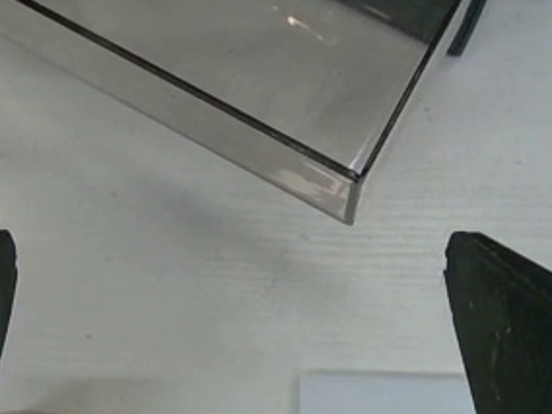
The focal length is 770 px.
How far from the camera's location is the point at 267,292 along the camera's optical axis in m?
0.351

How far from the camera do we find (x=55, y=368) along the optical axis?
0.347 metres

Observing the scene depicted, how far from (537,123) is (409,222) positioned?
78mm

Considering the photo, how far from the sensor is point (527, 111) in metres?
0.365

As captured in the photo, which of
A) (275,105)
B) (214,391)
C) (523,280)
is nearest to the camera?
(523,280)

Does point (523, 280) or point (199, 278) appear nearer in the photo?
point (523, 280)

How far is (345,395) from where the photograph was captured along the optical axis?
33.8 cm

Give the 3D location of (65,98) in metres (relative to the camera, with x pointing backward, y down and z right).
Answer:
(-0.376, -0.055, -0.106)

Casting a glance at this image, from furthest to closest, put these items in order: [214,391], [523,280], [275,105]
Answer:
1. [275,105]
2. [214,391]
3. [523,280]

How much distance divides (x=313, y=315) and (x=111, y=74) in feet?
0.490

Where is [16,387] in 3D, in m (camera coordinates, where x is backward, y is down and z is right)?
(-0.345, 0.081, -0.117)

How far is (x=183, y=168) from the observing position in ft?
1.201

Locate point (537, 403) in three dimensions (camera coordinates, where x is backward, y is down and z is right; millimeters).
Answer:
(-109, 27, 36)

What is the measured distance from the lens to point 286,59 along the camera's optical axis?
1.234 ft

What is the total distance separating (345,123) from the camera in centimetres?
36.7

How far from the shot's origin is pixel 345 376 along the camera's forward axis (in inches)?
13.41

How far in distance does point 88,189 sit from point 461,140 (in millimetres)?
179

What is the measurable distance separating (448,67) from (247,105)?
9.9cm

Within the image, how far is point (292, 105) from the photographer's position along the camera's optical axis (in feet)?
1.215

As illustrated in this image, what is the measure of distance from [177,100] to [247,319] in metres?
0.142

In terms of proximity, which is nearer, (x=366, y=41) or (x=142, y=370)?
(x=142, y=370)

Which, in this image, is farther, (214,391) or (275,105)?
(275,105)

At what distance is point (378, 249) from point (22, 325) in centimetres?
16.7
